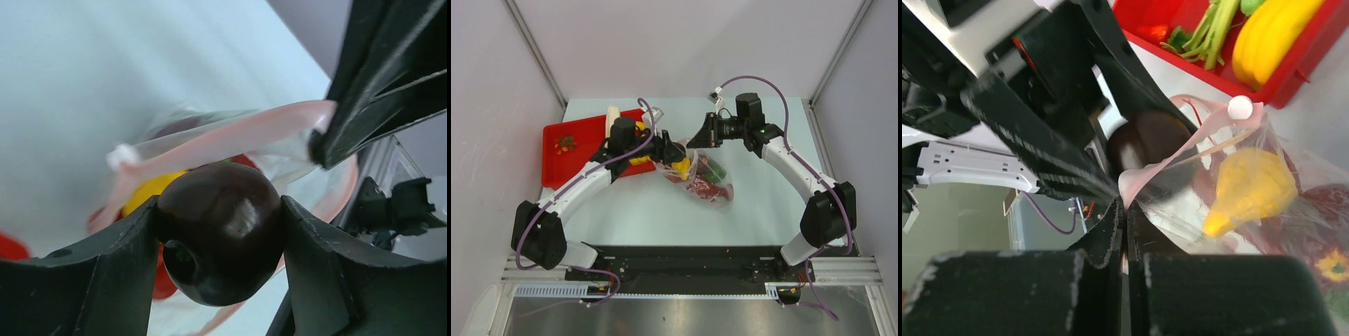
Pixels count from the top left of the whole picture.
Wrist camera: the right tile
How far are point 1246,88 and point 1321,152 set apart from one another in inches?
4.74

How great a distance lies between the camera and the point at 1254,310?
30 millimetres

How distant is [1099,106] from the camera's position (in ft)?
0.765

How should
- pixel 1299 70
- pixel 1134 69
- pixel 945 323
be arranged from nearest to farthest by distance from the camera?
pixel 945 323, pixel 1134 69, pixel 1299 70

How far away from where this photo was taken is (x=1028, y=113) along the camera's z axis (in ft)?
0.530

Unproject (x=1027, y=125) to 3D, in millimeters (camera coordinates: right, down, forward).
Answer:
(-60, -26, 161)

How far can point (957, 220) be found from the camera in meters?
2.156

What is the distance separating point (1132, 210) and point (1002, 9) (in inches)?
5.53

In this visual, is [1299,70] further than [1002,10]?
Yes

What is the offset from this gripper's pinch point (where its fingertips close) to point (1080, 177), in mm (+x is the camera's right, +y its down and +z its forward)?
(-31, -12, 31)

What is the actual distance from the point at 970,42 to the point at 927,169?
1.199 ft

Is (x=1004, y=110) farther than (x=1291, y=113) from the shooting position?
No

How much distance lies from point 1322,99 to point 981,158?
1.693ft

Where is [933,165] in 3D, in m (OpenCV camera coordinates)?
(-0.314, -0.007, 0.435)

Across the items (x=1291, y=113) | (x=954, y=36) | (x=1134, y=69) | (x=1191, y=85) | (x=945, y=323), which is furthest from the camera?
(x=1191, y=85)

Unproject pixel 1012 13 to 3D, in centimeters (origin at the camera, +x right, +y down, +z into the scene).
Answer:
(-7.0, -9.3, 16.2)

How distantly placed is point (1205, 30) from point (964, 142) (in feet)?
1.468

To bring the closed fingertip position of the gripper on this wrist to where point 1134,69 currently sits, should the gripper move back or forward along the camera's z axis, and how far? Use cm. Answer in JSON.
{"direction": "forward", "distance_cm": 4.1}

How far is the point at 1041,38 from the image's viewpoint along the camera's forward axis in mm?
171

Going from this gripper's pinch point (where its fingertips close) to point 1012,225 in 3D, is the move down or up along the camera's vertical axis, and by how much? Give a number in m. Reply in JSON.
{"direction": "down", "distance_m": 0.196}

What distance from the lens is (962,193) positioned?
7.695ft

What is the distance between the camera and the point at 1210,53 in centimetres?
42.7

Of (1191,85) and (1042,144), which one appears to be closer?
(1042,144)

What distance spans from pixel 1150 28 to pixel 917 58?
1.427ft

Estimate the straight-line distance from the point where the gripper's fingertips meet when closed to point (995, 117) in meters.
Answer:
0.086

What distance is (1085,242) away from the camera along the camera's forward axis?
86 mm
